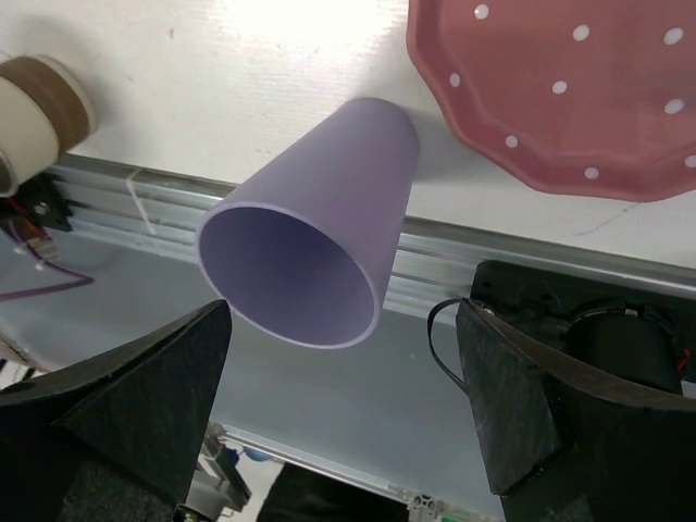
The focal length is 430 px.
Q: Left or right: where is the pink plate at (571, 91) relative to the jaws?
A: right
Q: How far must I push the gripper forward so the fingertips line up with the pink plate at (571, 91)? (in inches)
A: 4.4
